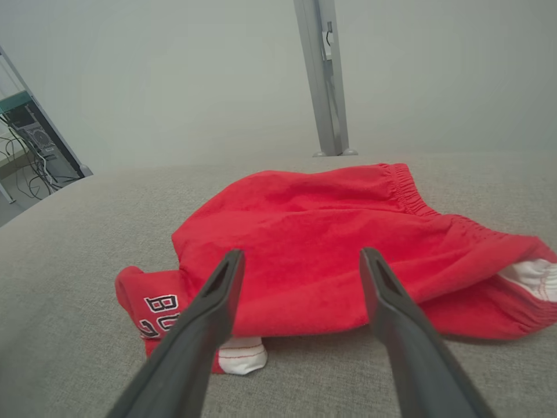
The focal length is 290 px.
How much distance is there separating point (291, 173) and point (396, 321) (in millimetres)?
212

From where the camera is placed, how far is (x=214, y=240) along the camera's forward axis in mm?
216

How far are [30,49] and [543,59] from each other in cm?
129.4

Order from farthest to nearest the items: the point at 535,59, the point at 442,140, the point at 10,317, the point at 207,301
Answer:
the point at 442,140 → the point at 535,59 → the point at 10,317 → the point at 207,301

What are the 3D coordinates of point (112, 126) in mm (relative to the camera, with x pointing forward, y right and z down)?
(964, -526, -262)

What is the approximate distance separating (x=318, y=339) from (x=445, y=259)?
0.094 metres

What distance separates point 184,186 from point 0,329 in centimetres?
26.3

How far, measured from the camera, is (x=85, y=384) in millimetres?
207

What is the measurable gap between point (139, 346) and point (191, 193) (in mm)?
237

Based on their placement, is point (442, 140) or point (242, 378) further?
point (442, 140)

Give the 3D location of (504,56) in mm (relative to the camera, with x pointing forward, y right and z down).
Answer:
(475, 389, -265)

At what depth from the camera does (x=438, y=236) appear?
0.180 m

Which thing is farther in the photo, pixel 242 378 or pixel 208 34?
pixel 208 34

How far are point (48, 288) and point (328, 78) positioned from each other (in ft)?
1.967

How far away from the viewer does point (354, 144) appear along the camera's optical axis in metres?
0.684

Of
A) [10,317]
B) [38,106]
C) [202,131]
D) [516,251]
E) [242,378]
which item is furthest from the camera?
[38,106]

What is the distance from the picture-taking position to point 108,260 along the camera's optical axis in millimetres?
319

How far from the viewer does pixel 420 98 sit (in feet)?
1.870

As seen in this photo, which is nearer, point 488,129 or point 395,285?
point 395,285

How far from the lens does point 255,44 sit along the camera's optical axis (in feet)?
2.112

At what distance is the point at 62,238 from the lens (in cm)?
40.5

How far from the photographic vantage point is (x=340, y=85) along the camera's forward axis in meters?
0.624

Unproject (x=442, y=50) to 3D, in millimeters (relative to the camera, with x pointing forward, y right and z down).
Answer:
(512, 297, -286)
